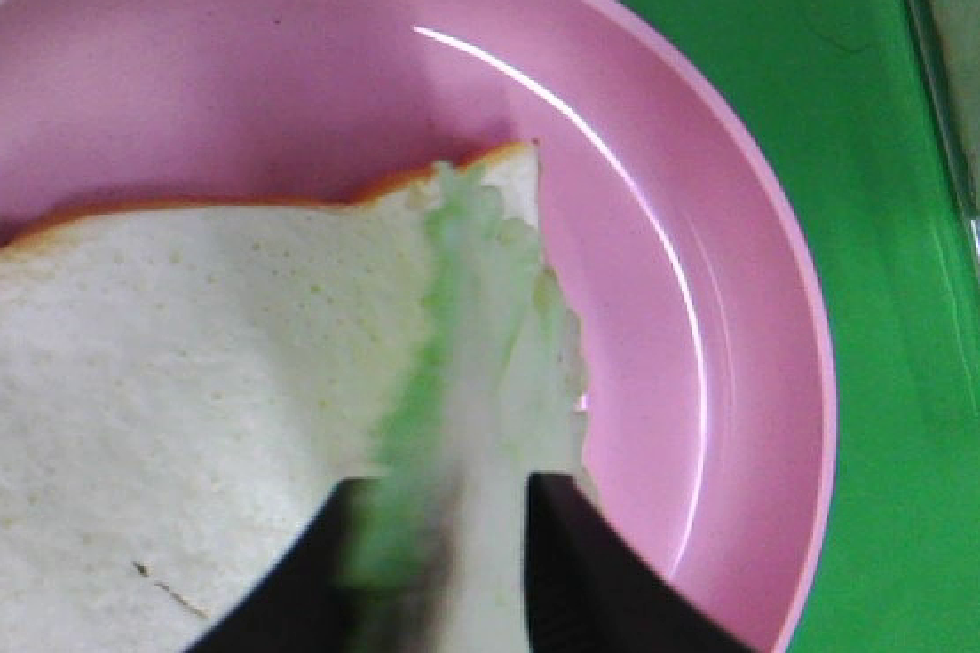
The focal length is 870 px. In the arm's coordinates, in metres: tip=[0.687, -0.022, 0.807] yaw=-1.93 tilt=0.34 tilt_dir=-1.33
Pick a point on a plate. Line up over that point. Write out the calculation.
Plate: pixel (162, 59)
Going straight down, the gripper lands at: (370, 430)
Error right in the picture ≈ -0.035 m
Error up in the picture ≈ 0.068 m
Picture right, in the arm's axes = (cos(yaw), sin(yaw)) = (cos(-1.93), sin(-1.93)) = (-0.352, -0.936)
Picture up, in the arm's axes = (-sin(yaw), cos(yaw)) = (0.936, -0.352)
Move = error right × picture right + error up × picture up = -0.035 × (-0.352, -0.936) + 0.068 × (0.936, -0.352) = (0.076, 0.009) m
New position = tip + move = (0.687, -0.022) + (0.076, 0.009) = (0.763, -0.013) m
Length of the move = √(0.076² + 0.009²) = 0.077 m
Lined up before moving (within 0.02 m)? 0.077 ≥ 0.02, so no
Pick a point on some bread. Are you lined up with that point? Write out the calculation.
Bread: pixel (135, 391)
Going straight down, the gripper lands at: (370, 430)
Error right in the picture ≈ -0.042 m
Error up in the picture ≈ 0.010 m
Picture right, in the arm's axes = (cos(yaw), sin(yaw)) = (cos(-1.93), sin(-1.93)) = (-0.352, -0.936)
Picture up, in the arm's axes = (-sin(yaw), cos(yaw)) = (0.936, -0.352)
Move = error right × picture right + error up × picture up = -0.042 × (-0.352, -0.936) + 0.010 × (0.936, -0.352) = (0.024, 0.036) m
New position = tip + move = (0.687, -0.022) + (0.024, 0.036) = (0.711, 0.014) m
Length of the move = √(0.024² + 0.036²) = 0.043 m
Lined up (within 0.02 m)? 0.043 ≥ 0.02, so no
